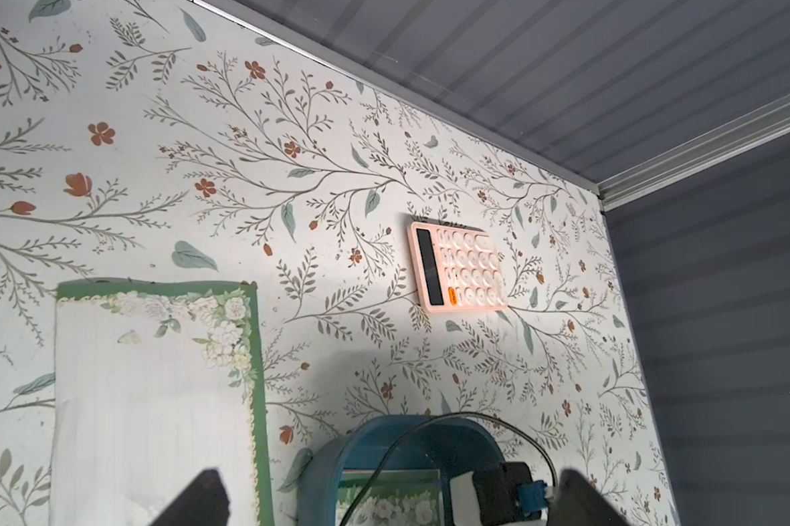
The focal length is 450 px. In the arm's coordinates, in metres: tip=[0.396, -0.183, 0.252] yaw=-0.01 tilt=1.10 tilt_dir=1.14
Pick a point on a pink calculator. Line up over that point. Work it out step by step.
Pink calculator: at (457, 260)
Spot straight below the gripper: (134, 490)
Offset right in the picture ≈ 0.257 m
Offset up in the picture ≈ 0.198 m
Picture right, in the arm's axes = (cos(yaw), sin(yaw)) = (cos(-0.01), sin(-0.01)) = (1.000, -0.010)
Picture up, in the arm's axes = (-sin(yaw), cos(yaw)) = (0.010, 1.000)
Move = offset right × picture right + offset up × picture up = 0.257 × (1.000, -0.010) + 0.198 × (0.010, 1.000) = (0.259, 0.195) m
New position = tip + move = (0.396, -0.183) + (0.259, 0.195) = (0.655, 0.012) m
Length of the move = √(0.259² + 0.195²) = 0.324 m
Already lined up (within 0.02 m)? 0.324 ≥ 0.02, so no
